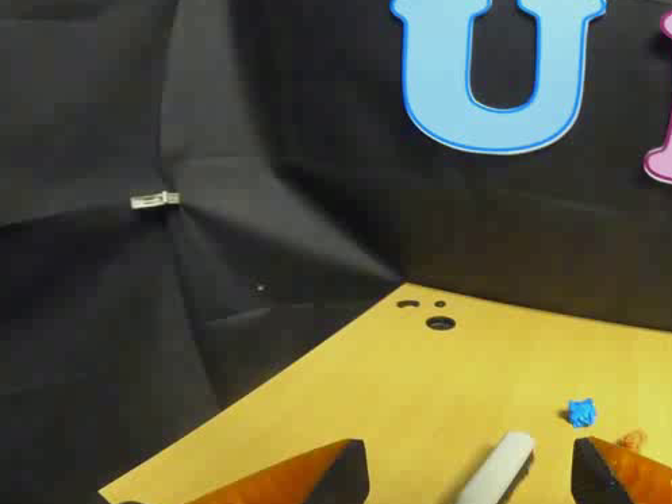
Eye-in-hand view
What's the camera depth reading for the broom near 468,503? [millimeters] 303 millimetres
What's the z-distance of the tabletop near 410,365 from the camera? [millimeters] 596 millimetres
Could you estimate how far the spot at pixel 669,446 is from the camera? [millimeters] 337 millimetres
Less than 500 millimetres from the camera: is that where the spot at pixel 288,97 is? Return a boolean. False
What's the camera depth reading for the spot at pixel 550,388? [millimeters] 502 millimetres
